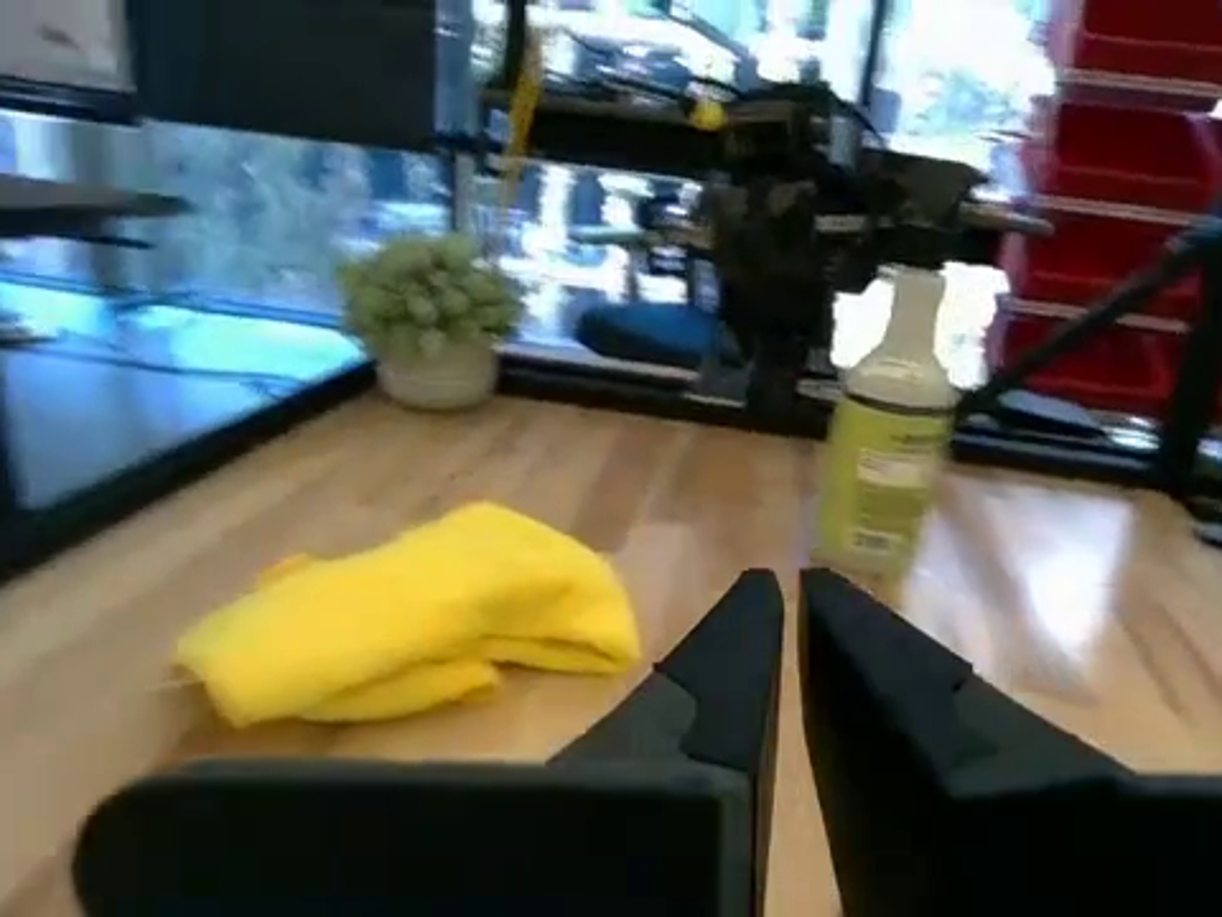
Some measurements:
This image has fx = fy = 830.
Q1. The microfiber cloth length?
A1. 181 mm.

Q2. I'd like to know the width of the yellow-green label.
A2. 66 mm.

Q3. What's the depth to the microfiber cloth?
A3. 326 mm.

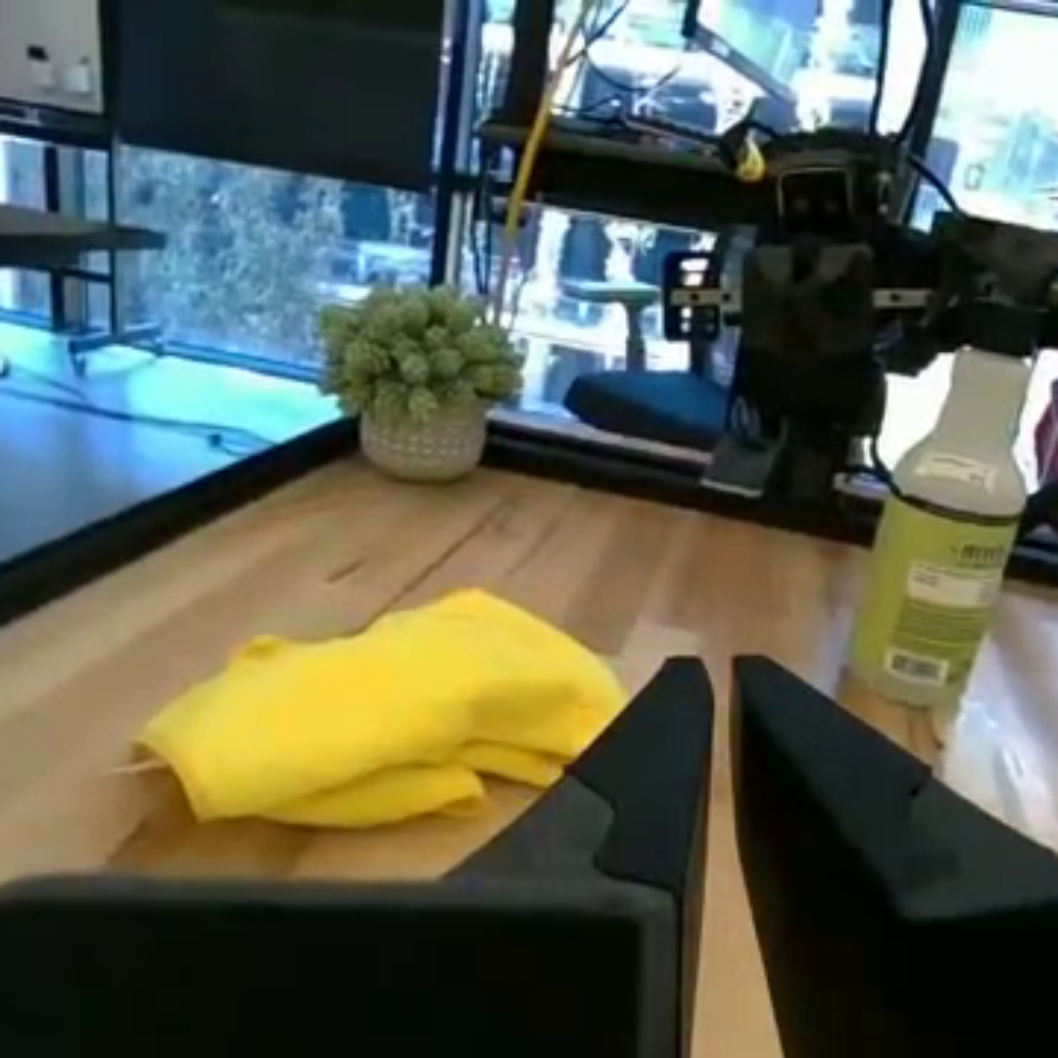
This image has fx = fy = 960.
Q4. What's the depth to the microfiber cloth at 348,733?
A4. 336 mm.

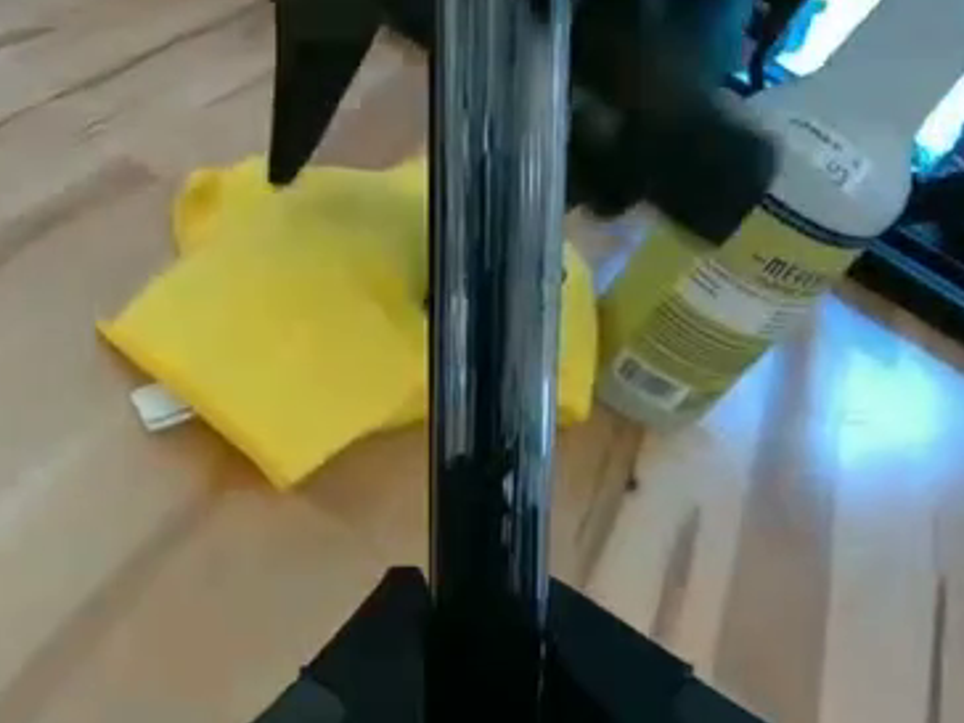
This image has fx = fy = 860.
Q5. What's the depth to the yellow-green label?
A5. 341 mm.

